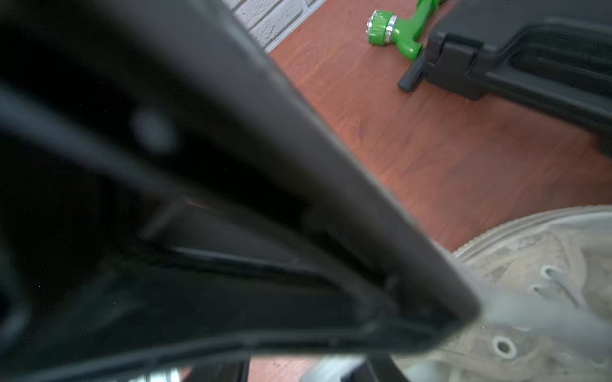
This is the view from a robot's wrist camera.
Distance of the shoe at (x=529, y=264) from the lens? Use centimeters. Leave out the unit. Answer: 13.4
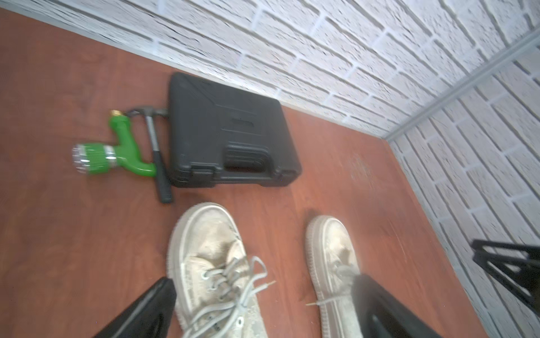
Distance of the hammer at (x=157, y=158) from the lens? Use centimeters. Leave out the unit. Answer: 29.6
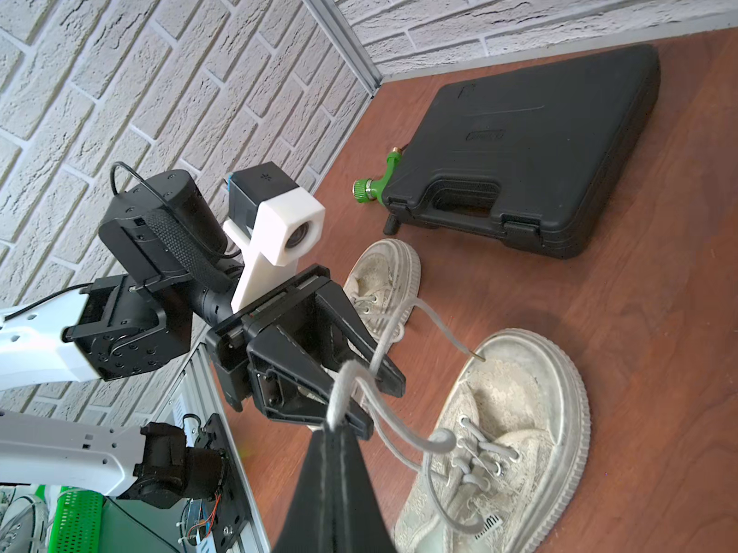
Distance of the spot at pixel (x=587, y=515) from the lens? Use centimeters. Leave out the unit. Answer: 24.6
